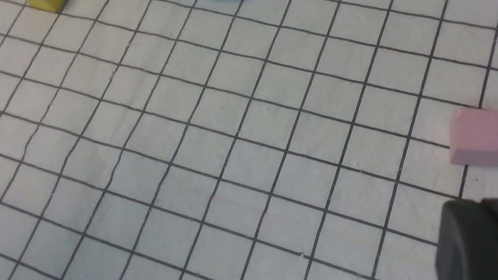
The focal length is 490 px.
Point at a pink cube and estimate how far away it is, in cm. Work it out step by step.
Pixel: (479, 124)
Opposite edges: (478, 109), (478, 165)
Span in pixels = 165 - 109 = 56 px
Physical span: about 4.5 cm
Distance from the camera = focal length * physical span / span in pixels = 490 * 4.5 / 56 = 39.4 cm
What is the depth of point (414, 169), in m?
0.40
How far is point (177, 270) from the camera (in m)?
0.40
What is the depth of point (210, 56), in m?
0.48
